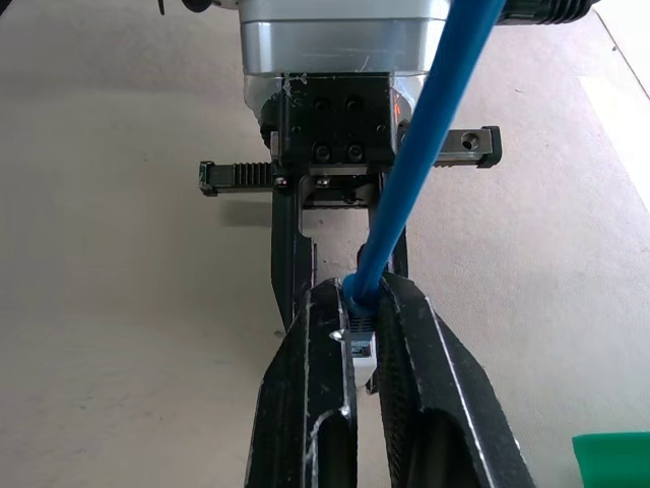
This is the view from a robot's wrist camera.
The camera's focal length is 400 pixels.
A string stretched from the spot at (349, 248) to the spot at (75, 414) would measure 117mm.
Of the spot at (335, 99) and the spot at (131, 136), the one with the larger depth is the spot at (131, 136).
Seen from the camera, of the spot at (349, 248) and the spot at (493, 153) the further one is the spot at (349, 248).
